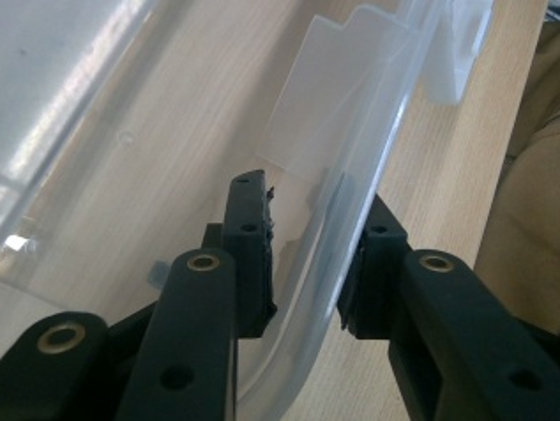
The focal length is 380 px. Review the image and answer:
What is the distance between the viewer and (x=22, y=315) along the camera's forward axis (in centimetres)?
14.3

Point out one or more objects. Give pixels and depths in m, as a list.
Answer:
- box wall (327,255): 0.085 m

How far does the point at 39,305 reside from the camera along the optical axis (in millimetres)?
145

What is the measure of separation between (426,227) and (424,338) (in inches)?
5.02

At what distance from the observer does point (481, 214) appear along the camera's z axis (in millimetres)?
193

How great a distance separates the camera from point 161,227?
160 millimetres

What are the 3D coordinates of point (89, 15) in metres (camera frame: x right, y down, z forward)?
(-0.087, -0.089, 0.171)

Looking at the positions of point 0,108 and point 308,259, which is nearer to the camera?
point 308,259

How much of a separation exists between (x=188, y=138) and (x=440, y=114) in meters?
0.128

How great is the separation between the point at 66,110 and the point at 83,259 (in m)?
0.064

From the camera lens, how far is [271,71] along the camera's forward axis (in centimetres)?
18.4

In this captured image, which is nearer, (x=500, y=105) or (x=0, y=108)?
(x=0, y=108)

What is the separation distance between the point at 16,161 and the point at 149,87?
0.206 feet

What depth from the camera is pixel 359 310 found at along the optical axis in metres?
0.087

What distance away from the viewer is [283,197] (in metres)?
0.173

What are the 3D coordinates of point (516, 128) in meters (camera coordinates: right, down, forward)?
(0.135, -0.047, 0.222)

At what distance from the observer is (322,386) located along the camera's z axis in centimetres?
16.1

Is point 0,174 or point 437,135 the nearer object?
point 0,174
